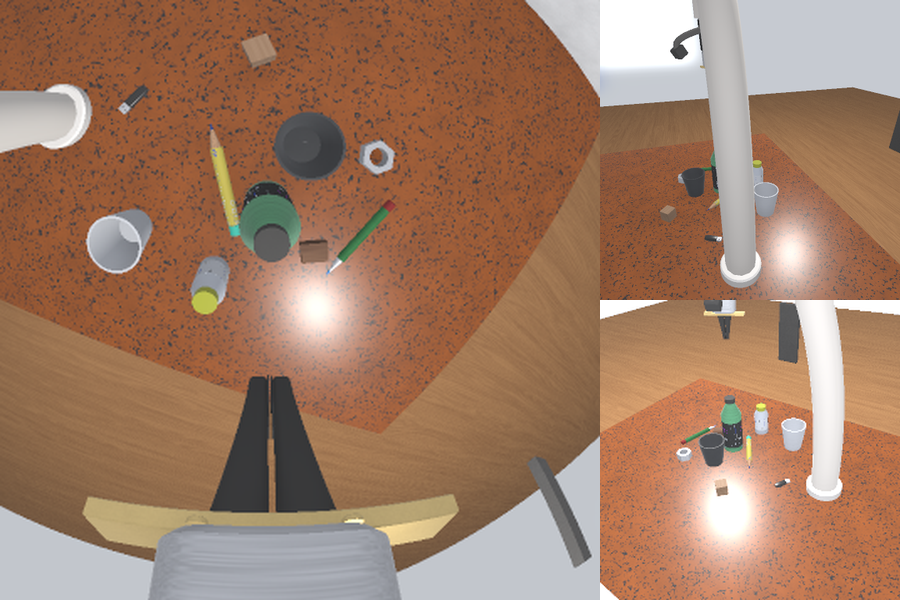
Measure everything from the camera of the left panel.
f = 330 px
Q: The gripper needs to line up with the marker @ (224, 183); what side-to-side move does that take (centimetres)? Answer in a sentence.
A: The side offset from the fingertips to the marker @ (224, 183) works out to 4.9 cm left.
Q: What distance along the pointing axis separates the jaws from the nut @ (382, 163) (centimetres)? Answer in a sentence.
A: The remaining forward travel before the fingers are even with the nut @ (382, 163) is 32.3 cm.
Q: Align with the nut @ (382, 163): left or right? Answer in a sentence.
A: The lateral correction needed for the nut @ (382, 163) is to the right.
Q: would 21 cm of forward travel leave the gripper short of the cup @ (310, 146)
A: Yes
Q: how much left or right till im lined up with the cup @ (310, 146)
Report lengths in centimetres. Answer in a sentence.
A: The left-right offset of the cup @ (310, 146) with respect to the end effector is 5.6 cm right.
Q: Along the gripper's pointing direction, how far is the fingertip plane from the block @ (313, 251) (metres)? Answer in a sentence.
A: To be level with the block @ (313, 251), the gripper must still advance 0.320 m.
